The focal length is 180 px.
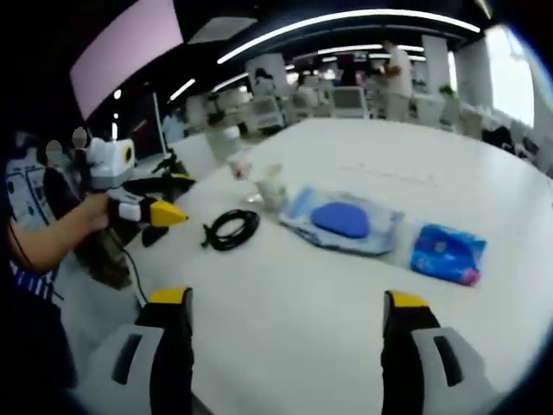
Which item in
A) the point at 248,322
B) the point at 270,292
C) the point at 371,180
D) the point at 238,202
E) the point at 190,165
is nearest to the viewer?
the point at 248,322

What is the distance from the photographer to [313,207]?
35.3cm

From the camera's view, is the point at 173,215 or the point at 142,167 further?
the point at 142,167

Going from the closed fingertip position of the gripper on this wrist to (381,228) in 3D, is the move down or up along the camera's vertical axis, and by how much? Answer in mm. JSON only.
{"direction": "up", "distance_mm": 27}

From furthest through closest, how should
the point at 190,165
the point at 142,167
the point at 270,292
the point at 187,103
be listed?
1. the point at 187,103
2. the point at 190,165
3. the point at 142,167
4. the point at 270,292

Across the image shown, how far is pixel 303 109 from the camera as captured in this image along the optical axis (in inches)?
103.25

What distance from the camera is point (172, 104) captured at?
3901 millimetres

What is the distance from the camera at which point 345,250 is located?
0.885 ft

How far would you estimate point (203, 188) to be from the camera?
0.58 metres

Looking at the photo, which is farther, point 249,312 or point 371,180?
point 371,180

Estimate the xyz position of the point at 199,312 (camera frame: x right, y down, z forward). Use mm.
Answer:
(-134, 158, 230)

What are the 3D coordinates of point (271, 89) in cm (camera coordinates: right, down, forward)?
(-24.8, -220.9, 279.4)

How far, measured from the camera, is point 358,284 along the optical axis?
0.22 meters

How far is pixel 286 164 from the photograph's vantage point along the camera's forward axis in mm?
561

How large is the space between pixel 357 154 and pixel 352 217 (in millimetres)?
306

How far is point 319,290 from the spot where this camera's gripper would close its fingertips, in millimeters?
118

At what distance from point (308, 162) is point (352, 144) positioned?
195mm

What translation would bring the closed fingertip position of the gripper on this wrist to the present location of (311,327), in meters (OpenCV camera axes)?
(0.021, 0.087, 0.063)

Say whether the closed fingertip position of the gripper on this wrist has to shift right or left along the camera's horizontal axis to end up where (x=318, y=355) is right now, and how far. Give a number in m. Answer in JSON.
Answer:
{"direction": "right", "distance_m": 0.026}

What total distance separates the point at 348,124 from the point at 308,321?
86.6cm

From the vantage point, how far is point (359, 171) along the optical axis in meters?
0.44

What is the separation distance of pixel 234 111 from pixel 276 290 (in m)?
5.31

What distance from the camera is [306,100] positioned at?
2.52 metres

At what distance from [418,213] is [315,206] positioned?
0.681ft

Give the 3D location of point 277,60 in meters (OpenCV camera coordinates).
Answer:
(-0.214, -4.216, 3.863)

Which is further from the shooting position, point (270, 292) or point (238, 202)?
point (238, 202)

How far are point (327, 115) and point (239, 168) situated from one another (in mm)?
2637
